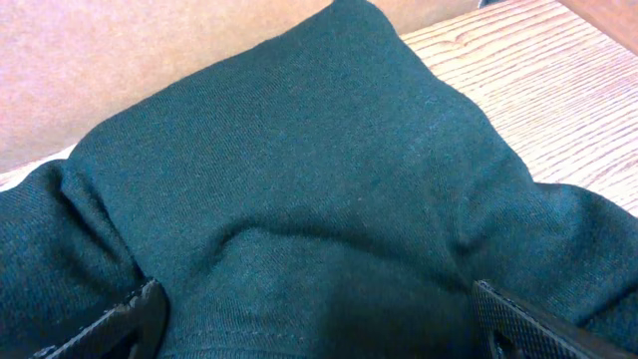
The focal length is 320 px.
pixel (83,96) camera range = 0.217 meters
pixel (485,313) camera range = 0.086 meters
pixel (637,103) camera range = 0.241 meters
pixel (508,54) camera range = 0.269 meters
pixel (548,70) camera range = 0.260 meters
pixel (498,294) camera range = 0.081 meters
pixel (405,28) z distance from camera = 0.303 meters
